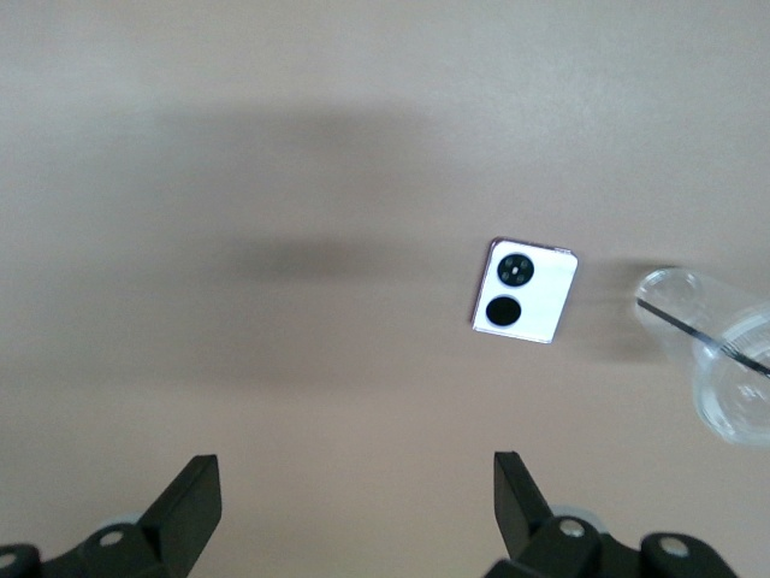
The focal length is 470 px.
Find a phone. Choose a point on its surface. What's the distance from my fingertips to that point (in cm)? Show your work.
Where the fingertips would meet: at (357, 460), depth ≈ 16.4 cm
Phone: at (527, 276), depth ≈ 41.4 cm
Ahead = object depth - fingertip depth = 41.4 - 16.4 = 25.0 cm
Right of the fingertips ≈ 13.5 cm
Down from the fingertips ≈ -7.3 cm
Distance = sqrt(ahead^2 + right^2 + down^2) = sqrt(25.0^2 + 13.5^2 + (-7.3)^2) = 29.3 cm
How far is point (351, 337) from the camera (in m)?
0.453
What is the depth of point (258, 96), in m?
0.382
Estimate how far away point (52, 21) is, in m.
0.372
